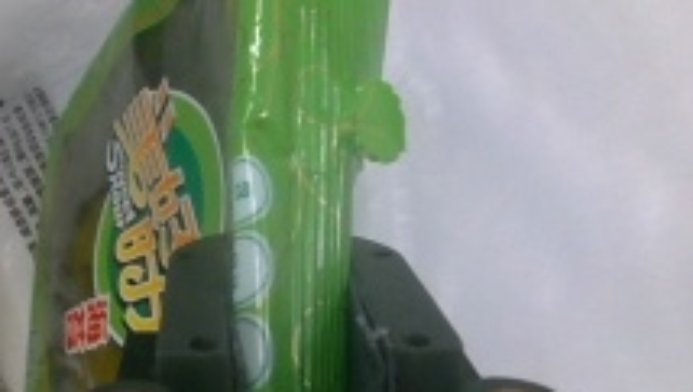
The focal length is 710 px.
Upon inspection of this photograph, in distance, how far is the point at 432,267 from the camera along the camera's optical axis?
0.619 ft

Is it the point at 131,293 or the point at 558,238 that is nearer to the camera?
the point at 131,293

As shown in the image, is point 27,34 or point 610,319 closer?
point 610,319

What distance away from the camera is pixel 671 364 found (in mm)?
172

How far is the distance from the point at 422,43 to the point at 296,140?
138 millimetres

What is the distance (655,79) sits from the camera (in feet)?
0.667

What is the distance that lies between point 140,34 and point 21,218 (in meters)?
0.107

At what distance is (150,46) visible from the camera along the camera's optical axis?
0.119 metres

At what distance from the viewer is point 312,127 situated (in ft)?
0.293

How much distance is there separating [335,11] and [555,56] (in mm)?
131

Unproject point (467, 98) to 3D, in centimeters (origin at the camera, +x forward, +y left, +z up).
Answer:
(20.8, -3.2, 2.7)

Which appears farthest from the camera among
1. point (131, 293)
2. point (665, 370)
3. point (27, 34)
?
point (27, 34)

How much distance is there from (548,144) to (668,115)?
0.096 ft

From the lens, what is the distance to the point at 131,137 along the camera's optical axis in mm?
121

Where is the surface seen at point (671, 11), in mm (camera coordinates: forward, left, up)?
(211, -85, 49)

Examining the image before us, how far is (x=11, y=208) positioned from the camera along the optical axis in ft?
0.679

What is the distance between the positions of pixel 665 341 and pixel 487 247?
44mm

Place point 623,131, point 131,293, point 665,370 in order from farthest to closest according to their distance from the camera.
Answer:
1. point 623,131
2. point 665,370
3. point 131,293

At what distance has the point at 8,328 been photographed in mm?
191

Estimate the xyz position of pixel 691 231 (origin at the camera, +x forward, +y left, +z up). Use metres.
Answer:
(0.185, -0.080, -0.009)

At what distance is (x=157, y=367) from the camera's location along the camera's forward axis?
71 mm

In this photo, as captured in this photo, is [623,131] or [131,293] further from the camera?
[623,131]

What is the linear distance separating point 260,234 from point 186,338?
0.66 inches
